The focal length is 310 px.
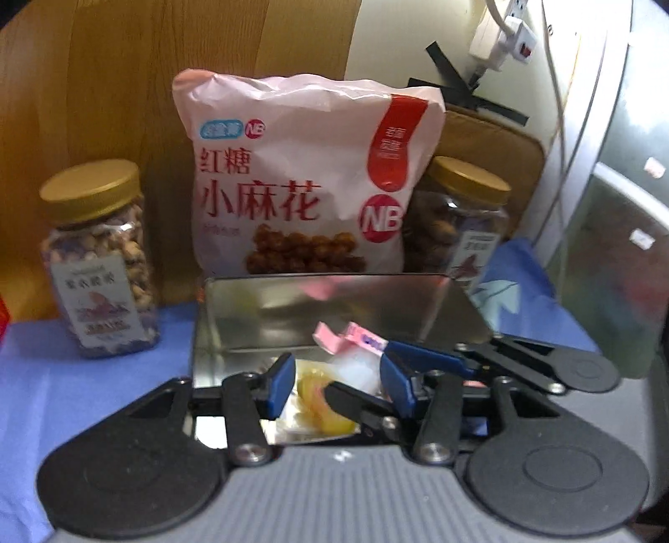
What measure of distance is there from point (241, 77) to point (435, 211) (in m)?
0.22

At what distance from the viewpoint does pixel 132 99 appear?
18.4 centimetres

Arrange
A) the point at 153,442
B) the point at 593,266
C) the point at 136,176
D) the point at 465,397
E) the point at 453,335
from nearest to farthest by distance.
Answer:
the point at 153,442
the point at 465,397
the point at 136,176
the point at 453,335
the point at 593,266

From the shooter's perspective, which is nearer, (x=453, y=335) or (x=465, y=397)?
(x=465, y=397)

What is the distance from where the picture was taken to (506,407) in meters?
0.08

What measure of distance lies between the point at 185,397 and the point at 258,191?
0.18m

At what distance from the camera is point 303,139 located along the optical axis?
0.22 m

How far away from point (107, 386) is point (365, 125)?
31.1 cm

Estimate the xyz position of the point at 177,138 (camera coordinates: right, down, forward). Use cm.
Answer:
(-14.6, -13.1, 22.4)

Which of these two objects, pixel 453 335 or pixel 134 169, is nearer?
pixel 134 169

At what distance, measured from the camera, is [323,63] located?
0.779 ft

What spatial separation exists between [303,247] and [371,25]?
23.5 cm

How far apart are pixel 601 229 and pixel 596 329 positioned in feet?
0.56

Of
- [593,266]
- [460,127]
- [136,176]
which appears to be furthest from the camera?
[593,266]

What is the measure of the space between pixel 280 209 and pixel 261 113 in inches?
3.02

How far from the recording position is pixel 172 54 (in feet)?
0.57

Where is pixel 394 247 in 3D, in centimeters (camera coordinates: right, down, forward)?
(4.9, -3.7, 29.1)

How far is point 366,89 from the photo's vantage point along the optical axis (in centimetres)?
22.6

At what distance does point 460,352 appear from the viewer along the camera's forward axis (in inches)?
6.47

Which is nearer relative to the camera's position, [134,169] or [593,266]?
[134,169]

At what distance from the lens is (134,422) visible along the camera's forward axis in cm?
6.1

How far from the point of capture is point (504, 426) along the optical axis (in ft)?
0.22

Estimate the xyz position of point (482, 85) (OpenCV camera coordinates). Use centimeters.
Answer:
(17.8, -25.7, 30.8)
